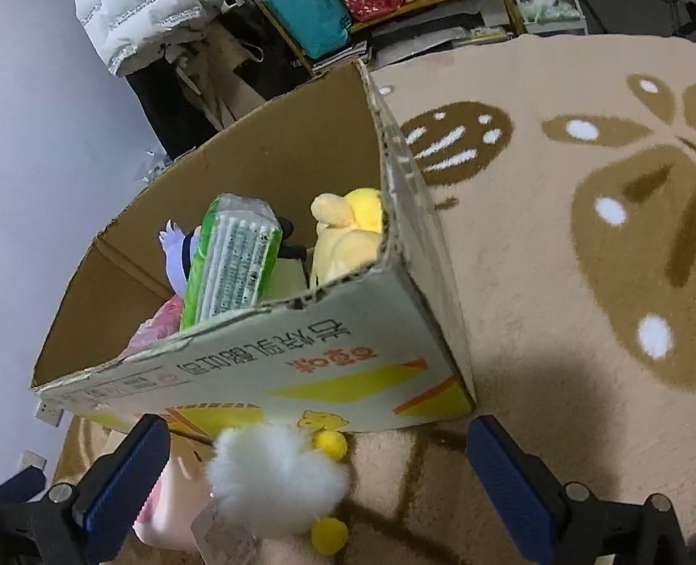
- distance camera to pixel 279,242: 11.9 centimeters
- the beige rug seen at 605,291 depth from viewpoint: 14.0 centimeters
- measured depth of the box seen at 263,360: 9.4 centimeters
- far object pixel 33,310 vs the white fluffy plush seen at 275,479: pixel 33,310
